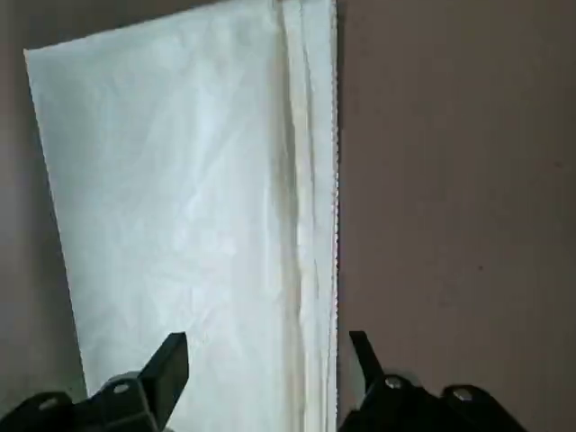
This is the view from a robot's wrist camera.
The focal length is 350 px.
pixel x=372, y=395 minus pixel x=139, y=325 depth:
-0.317m
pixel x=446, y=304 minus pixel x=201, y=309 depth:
-0.106m
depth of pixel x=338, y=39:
0.253m
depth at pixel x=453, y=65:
0.226m
